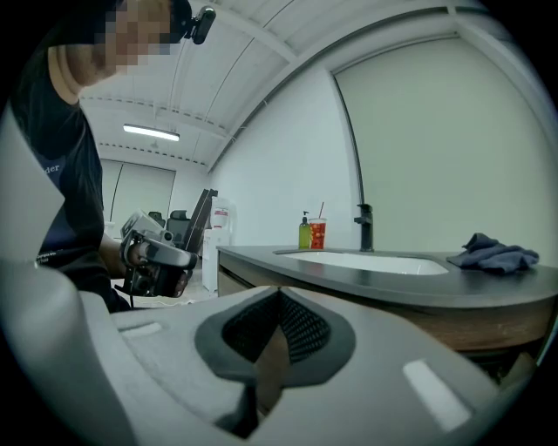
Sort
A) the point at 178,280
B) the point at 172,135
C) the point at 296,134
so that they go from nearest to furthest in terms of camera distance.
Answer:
the point at 178,280 < the point at 296,134 < the point at 172,135

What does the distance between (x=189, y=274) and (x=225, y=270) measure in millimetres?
253

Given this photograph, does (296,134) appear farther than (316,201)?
Yes

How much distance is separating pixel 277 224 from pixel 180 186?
376.1cm

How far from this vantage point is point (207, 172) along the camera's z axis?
3.69m

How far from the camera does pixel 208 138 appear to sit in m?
2.55

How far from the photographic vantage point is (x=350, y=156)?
2.445ft

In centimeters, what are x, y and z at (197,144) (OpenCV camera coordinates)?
(-206.3, -194.6, 266.9)

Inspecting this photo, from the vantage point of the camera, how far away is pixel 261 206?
131.2 cm

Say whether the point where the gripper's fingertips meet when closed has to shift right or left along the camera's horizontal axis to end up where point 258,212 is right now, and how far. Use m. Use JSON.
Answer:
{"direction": "left", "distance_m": 0.219}

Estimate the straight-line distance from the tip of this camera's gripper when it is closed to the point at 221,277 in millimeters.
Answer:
399

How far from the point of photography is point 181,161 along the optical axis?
10.617 feet

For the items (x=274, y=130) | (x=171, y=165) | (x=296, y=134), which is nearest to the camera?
(x=296, y=134)

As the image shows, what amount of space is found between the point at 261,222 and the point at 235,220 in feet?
2.10

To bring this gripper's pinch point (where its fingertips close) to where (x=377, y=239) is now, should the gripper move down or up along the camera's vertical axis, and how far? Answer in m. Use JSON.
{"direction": "down", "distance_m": 0.049}

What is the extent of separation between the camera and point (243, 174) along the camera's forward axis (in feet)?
5.78

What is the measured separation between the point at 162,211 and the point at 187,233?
2051mm

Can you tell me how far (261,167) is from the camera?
1426mm

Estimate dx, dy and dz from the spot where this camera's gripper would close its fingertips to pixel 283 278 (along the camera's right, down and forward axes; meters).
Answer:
(0.013, 0.043, 0.106)

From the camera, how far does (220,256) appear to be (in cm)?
44.3

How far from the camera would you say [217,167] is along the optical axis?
312.7 centimetres

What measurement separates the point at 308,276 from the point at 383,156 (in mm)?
945

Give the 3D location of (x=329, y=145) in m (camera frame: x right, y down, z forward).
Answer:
(0.333, -0.521, 0.792)

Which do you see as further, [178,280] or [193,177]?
[193,177]

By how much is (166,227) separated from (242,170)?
1.63 meters

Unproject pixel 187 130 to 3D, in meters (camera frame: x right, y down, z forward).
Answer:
(-2.022, -1.997, 2.142)

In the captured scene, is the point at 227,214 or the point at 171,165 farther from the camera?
the point at 171,165
